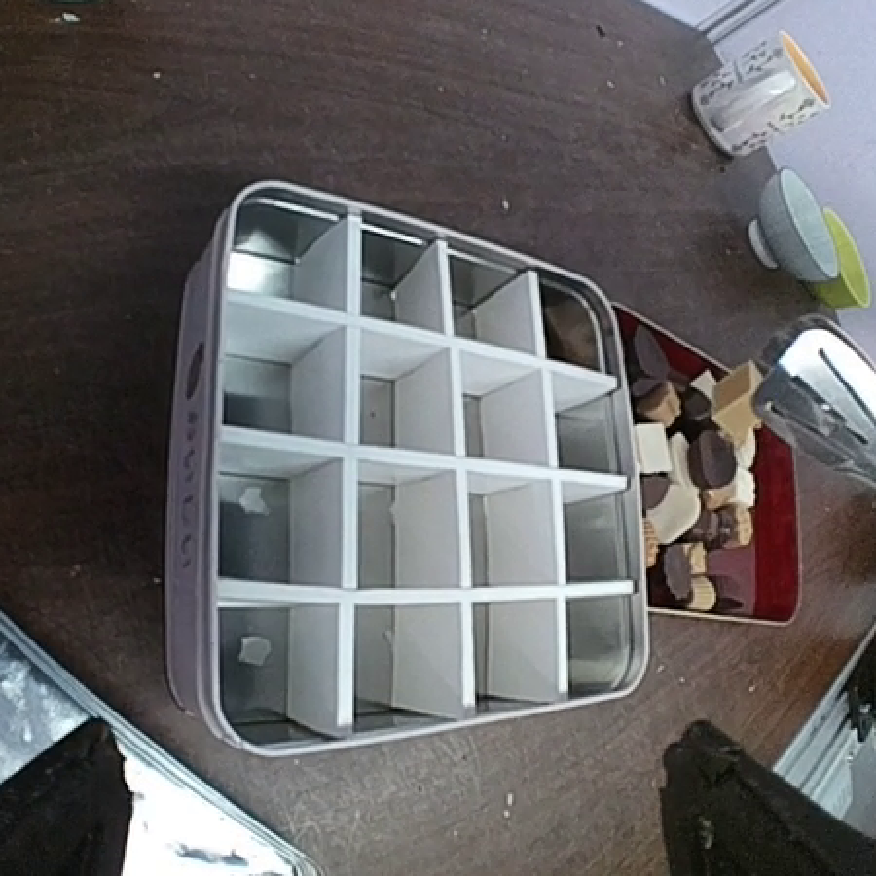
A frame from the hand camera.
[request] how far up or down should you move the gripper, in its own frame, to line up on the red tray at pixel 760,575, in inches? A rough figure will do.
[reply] Down: 7 in.
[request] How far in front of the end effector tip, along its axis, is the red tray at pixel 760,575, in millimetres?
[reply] 270 mm.
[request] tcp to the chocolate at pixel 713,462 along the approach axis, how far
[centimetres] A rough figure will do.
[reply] 25 cm.
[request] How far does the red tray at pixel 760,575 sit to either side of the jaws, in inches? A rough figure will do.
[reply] Right: 10 in.
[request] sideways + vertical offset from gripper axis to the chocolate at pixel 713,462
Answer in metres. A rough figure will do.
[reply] Right: 0.18 m / down: 0.07 m.
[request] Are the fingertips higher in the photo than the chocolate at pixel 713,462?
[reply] No.
